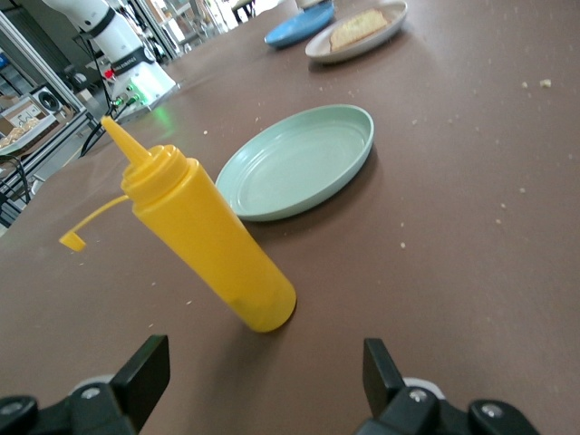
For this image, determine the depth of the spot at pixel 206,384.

about 256 mm

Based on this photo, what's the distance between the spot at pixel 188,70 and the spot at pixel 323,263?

about 1198 mm

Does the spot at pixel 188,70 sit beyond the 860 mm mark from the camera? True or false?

true

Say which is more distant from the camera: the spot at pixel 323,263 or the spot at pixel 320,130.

the spot at pixel 320,130

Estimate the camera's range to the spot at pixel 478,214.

about 260 mm

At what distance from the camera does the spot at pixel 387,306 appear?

about 238 mm

